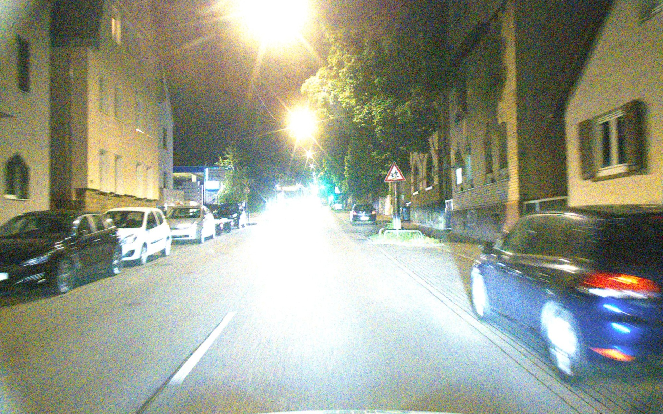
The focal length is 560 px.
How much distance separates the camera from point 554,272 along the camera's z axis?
205 inches

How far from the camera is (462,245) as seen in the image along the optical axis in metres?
18.6

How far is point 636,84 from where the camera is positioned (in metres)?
10.8

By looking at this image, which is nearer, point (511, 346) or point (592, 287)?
point (592, 287)

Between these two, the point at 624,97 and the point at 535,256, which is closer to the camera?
the point at 535,256

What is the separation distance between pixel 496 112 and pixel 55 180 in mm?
16192

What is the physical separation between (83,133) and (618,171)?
1809 centimetres

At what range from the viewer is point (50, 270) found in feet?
32.1

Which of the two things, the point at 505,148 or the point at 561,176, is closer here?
the point at 561,176

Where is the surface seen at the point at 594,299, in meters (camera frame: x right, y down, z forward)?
(2.08, 0.74, 4.50)

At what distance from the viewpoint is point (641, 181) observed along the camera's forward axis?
35.3ft

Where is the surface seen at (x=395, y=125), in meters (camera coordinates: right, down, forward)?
(2.10, -2.70, 20.11)

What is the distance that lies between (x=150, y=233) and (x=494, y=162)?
38.3 feet

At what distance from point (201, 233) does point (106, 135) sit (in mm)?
5451

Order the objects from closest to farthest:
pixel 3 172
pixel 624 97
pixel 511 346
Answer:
pixel 511 346
pixel 624 97
pixel 3 172

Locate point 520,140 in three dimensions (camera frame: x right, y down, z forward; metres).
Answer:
(5.60, -1.83, 17.00)

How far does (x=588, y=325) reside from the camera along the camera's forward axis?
4504 millimetres

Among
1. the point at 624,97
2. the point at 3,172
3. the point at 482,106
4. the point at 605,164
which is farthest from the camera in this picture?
the point at 482,106

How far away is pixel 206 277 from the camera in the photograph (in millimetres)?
12188

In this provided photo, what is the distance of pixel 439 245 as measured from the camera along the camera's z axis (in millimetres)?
19146

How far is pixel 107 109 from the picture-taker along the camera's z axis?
23014mm

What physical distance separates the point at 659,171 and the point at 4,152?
51.6 ft

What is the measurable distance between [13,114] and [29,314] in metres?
8.27
